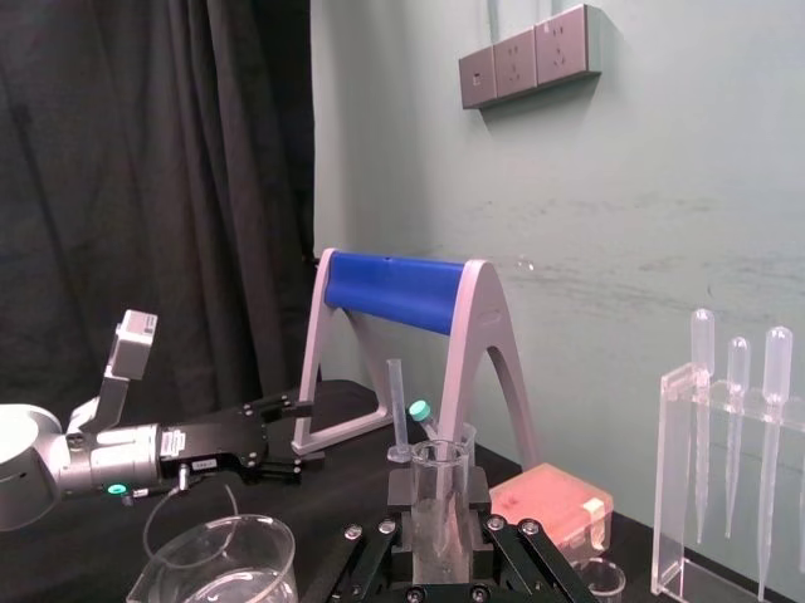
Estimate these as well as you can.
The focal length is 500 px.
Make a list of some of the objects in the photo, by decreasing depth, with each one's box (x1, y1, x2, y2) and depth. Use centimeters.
black curtain: [0, 0, 313, 423]; 113.4 cm
wall power socket: [459, 4, 602, 109]; 70.2 cm
small glass beaker: [462, 422, 477, 467]; 56.8 cm
blue and white rack: [293, 249, 537, 469]; 44.3 cm
orange plastic box: [491, 464, 614, 563]; 43.2 cm
clear acrylic pipette stand: [652, 363, 805, 603]; 42.4 cm
small glass beaker: [572, 558, 626, 603]; 37.9 cm
plastic dropper pipette: [691, 309, 714, 543]; 34.8 cm
small glass beaker: [127, 515, 298, 603]; 34.7 cm
plastic dropper pipette: [726, 337, 751, 538]; 34.5 cm
plastic dropper pipette: [757, 327, 792, 602]; 31.9 cm

